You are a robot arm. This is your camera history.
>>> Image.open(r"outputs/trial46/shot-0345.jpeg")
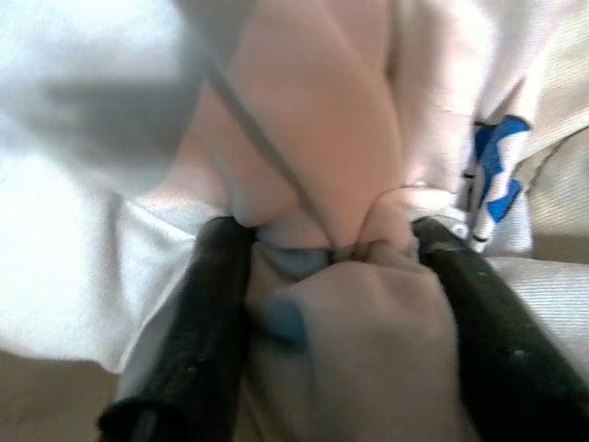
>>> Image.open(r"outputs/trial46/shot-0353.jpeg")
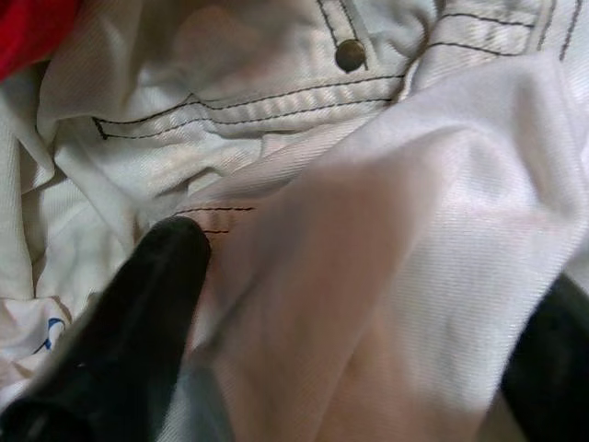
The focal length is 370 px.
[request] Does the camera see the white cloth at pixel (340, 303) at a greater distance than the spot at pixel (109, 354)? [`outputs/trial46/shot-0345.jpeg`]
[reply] no
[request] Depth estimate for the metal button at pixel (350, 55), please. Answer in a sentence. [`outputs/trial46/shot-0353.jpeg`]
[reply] The estimated depth of the metal button at pixel (350, 55) from the camera is 9.2 centimetres.
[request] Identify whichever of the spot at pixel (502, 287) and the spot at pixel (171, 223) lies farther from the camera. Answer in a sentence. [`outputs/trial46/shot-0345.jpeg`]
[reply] From the camera's viewpoint, the farther of the spot at pixel (502, 287) and the spot at pixel (171, 223) is the spot at pixel (171, 223).
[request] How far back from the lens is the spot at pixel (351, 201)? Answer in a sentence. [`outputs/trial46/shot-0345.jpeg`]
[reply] The range from the camera to the spot at pixel (351, 201) is 7.7 centimetres.
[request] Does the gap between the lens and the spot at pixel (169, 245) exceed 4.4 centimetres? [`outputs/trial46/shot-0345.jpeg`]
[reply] yes
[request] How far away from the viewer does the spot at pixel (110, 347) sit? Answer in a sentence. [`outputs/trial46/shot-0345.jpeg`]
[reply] From the lens, the spot at pixel (110, 347) is about 9.5 centimetres away.
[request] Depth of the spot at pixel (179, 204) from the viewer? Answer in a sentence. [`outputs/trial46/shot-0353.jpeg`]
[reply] Measured from the camera, the spot at pixel (179, 204) is 11.2 centimetres away.
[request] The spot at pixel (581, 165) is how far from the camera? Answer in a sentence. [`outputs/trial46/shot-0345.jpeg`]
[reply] The camera depth at the spot at pixel (581, 165) is 9.7 centimetres.
